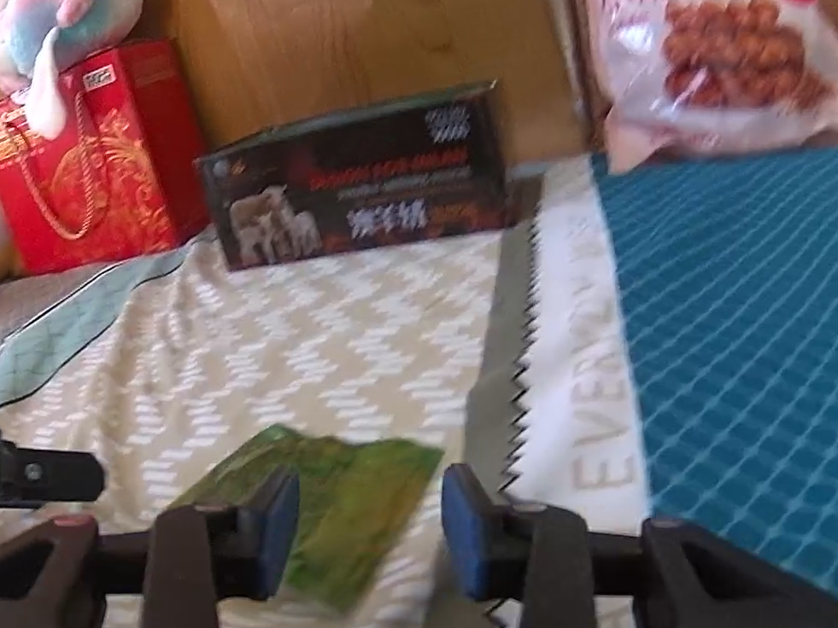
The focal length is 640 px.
Between saying the red gift bag @ <109, 190> is on the photo's right and saying it is on the photo's left, which is accurate, the second or the first?
the second
Suppose the image is cut down the middle and the two halves trade places. Would the red gift bag @ <109, 190> then sit in the right-hand half?
yes
